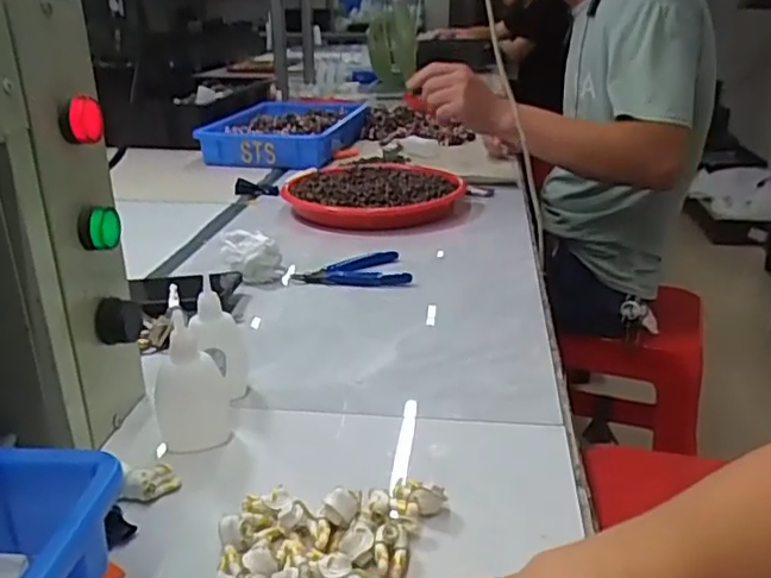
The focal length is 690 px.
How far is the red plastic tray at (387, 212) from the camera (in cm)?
98.5
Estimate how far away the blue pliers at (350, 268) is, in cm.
74.8
